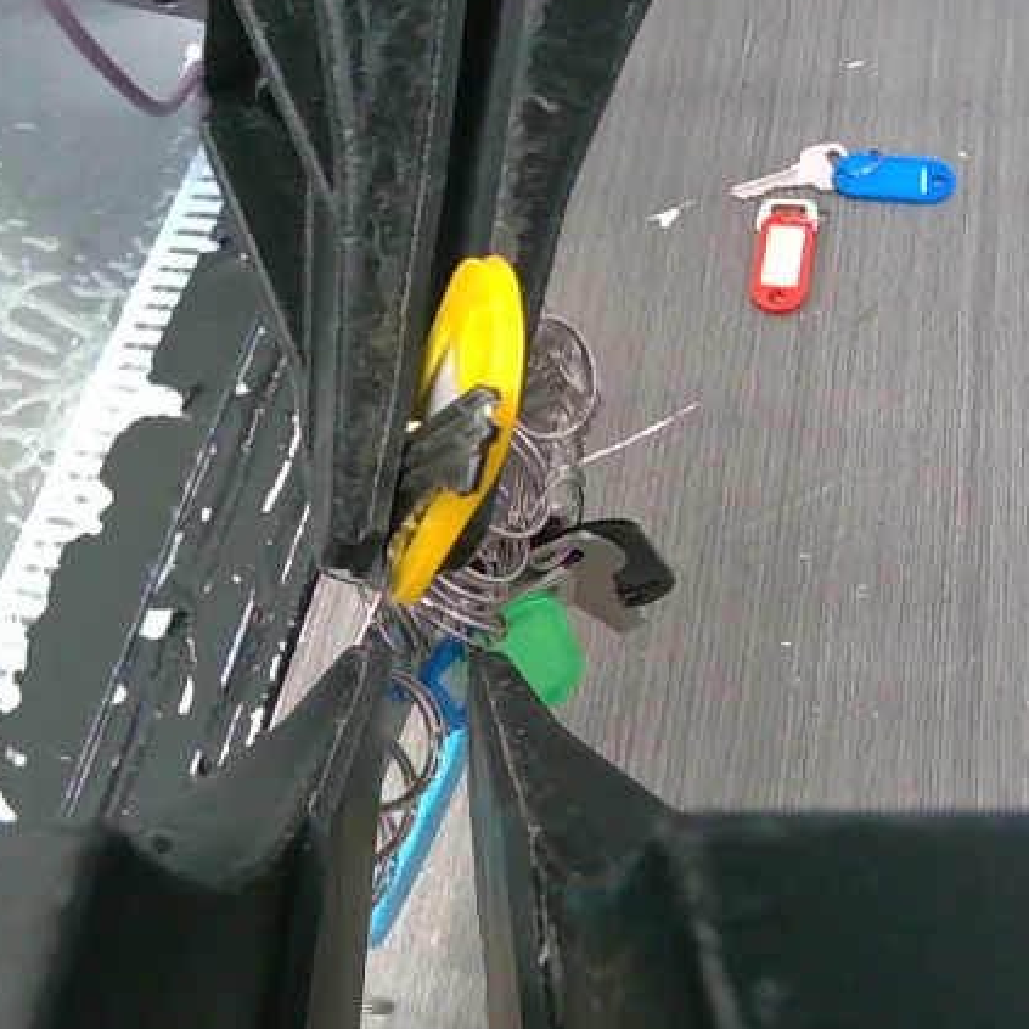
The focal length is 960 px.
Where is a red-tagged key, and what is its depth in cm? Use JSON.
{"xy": [786, 222], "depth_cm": 39.8}
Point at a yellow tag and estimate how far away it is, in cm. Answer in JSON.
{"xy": [480, 324], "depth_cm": 8.7}
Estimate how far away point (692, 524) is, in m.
0.356
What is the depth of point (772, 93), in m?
0.434
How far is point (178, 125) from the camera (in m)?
0.479
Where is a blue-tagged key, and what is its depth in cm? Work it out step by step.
Location: (869, 173)
Edge pixels: (833, 172), (954, 183)
Apparent span = √((954 − 833)² + (183 − 172)²) = 121 px
Physical span ≈ 4.9 cm
Depth = focal length × physical span / apparent span = 960 × 4.9 / 121 = 38.9 cm
